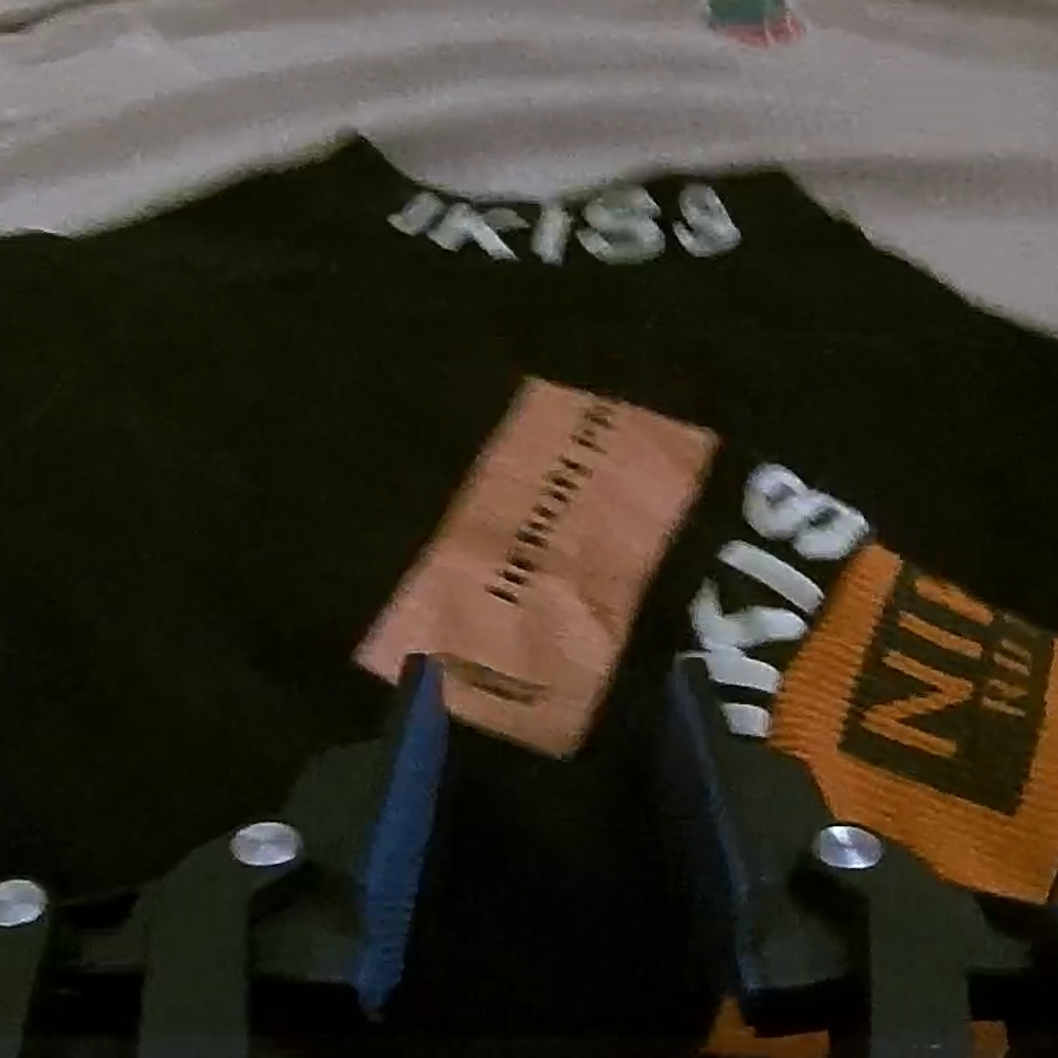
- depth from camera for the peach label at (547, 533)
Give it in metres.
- Around 0.16 metres.
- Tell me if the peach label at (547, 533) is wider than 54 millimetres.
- No.
